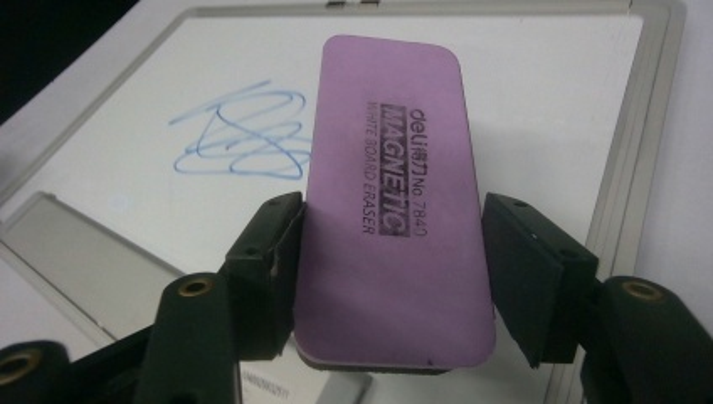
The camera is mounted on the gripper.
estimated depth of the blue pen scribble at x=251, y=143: 253 mm
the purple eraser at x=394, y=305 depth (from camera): 84 mm
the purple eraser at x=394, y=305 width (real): 45 mm
